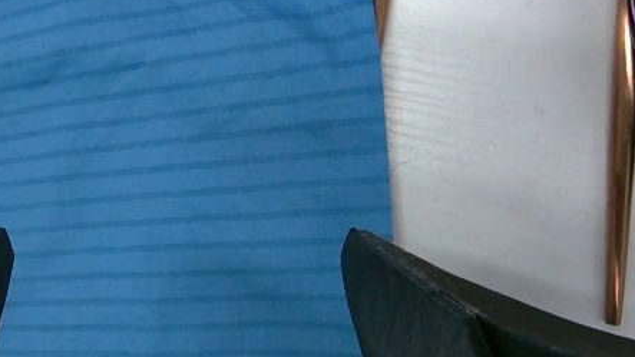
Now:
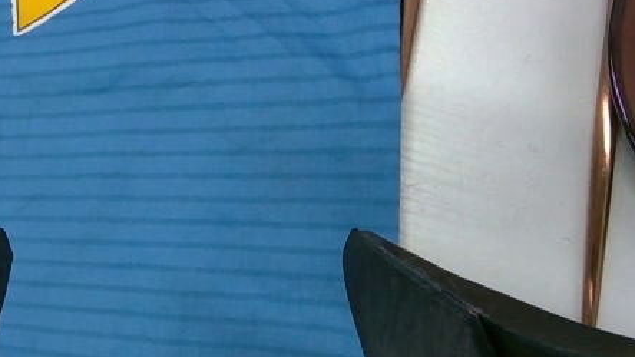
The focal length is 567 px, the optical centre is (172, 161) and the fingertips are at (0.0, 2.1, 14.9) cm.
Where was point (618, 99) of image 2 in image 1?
out of view
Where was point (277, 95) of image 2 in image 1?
[239, 68]
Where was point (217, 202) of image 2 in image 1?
[186, 197]
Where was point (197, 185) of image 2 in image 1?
[162, 179]
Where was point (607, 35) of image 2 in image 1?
out of view
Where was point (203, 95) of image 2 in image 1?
[156, 76]
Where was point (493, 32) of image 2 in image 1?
out of view
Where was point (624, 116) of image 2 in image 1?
out of view
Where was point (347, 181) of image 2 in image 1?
[328, 159]
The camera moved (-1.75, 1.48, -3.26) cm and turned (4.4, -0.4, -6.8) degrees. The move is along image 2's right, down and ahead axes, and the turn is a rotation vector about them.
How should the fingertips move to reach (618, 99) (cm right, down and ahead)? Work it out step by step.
In image 1: out of view, so can't triangulate
Depth by eye ≈ 21.8 cm
Right of the camera ≈ 17.4 cm
Down from the camera ≈ -2.4 cm
From the fingertips = (right, down, depth) - fingertips = (17.4, -2.4, 21.8) - (0.0, 2.1, 14.9) = (17.4, -4.5, 6.9) cm
Between the fingers? no
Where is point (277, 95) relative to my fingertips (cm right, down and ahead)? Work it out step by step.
In image 1: (239, 68)
Lens distortion: small
With the camera's turn undone = (239, 68) rotated by (-4.4, 0.4, 6.8) degrees = (250, 121)
Shift in x = 250 - 277 = -27 px
Pixels from centre = 250 - 172 = 78 px
Depth = (focal length · move right - pixels from centre · move ahead) / shift = (567 · (-1.75) - 78 · (-3.26)) / (-27) = (-992.25 - (-254.28)) / (-27) = -737.97 / (-27) = 27.3 cm
Right of the camera = (x - centre x) · depth / focal length = (277 - 172) · 27.3 / 567 = 5.1 cm
Down from the camera = (y - centre y) · depth / focal length = (95 - 161) · 27.3 / 567 = -3.2 cm
From the fingertips = (right, down, depth) - fingertips = (5.1, -3.2, 27.3) - (0.0, 2.1, 14.9) = (5.1, -5.3, 12.4) cm
Between the fingers? no
